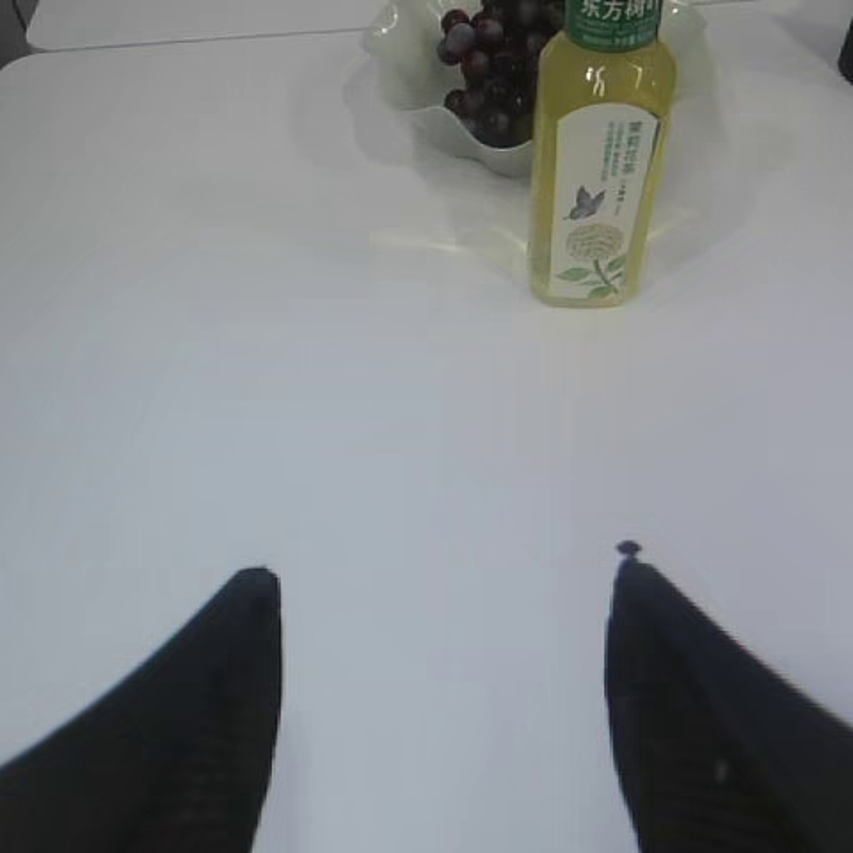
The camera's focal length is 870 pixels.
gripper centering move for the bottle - right: 77 mm; up: 34 mm
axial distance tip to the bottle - 317 mm
